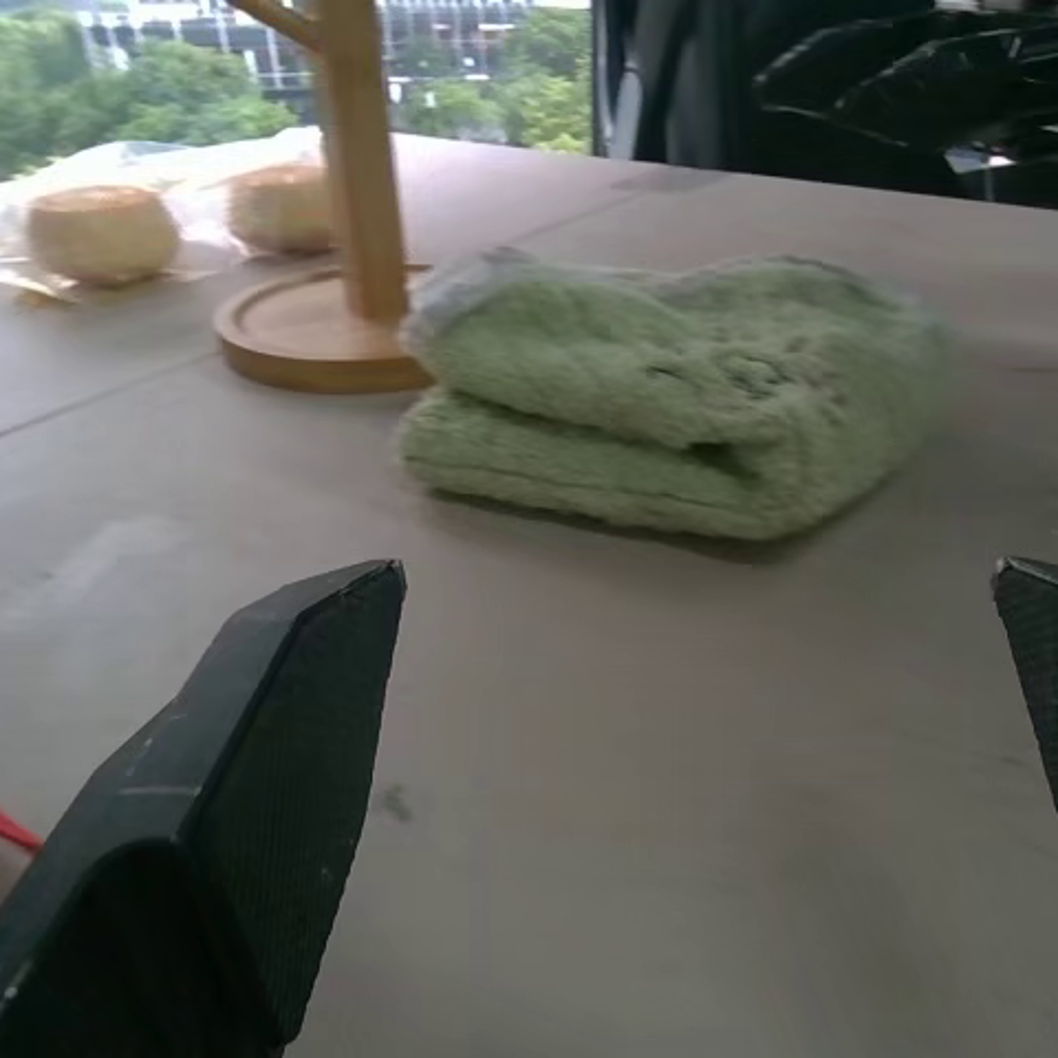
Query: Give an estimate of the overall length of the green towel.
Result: 6.0 in, roughly.
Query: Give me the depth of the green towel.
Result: Roughly 9.3 in.
